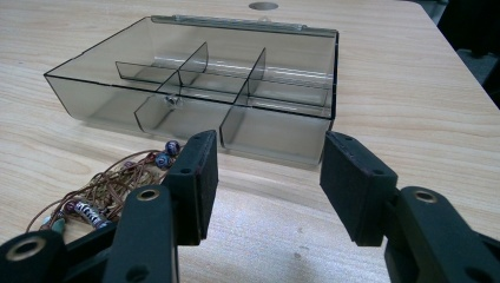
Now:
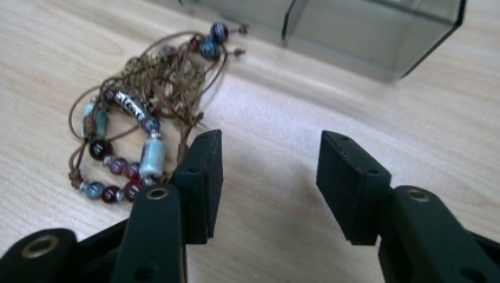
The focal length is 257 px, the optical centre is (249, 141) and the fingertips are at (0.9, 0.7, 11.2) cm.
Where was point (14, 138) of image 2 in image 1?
out of view
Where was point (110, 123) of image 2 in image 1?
[66, 232]
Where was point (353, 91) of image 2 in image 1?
[286, 179]
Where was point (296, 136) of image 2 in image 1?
[241, 222]
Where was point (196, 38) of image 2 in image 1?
[153, 153]
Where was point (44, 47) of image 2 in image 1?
[19, 175]
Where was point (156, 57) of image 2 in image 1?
[118, 171]
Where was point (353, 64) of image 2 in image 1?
[283, 159]
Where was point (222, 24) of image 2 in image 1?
[174, 141]
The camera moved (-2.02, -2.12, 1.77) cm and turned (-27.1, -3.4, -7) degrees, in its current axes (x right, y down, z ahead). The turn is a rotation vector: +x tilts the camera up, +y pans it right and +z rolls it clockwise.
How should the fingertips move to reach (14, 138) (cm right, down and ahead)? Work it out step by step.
Match in image 1: out of view, so can't triangulate
Depth ~ 12.2 cm
Right of the camera ~ -11.3 cm
Down from the camera ~ -0.1 cm
Offset = (right, down, depth) - fingertips = (-11.3, -0.1, 12.2) - (0.9, 0.7, 11.2) = (-12.2, -0.8, 1.0) cm
Between the fingers? no
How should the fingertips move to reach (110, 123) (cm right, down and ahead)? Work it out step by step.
Match in image 1: (66, 232)
Lens distortion: small
With the camera's turn undone = (66, 232) rotated by (27.1, 3.4, 7) degrees = (91, 86)
Disparity in y = 86 - 123 = -37 px
Pixels from centre = 86 - 141 = -55 px
Depth = (focal length * move down - pixels from centre * move ahead) / disparity = (257 * (-2.12) - (-55) * 1.77) / (-37) = (-544.84 - (-97.35)) / (-37) = -447.49 / (-37) = 12.1 cm
Right of the camera = (x - centre x) * depth / focal length = (110 - 249) * 12.1 / 257 = -6.5 cm
Down from the camera = (y - centre y) * depth / focal length = (123 - 141) * 12.1 / 257 = -0.8 cm
Offset = (right, down, depth) - fingertips = (-6.5, -0.8, 12.1) - (0.9, 0.7, 11.2) = (-7.4, -1.5, 0.9) cm
Between the fingers? no
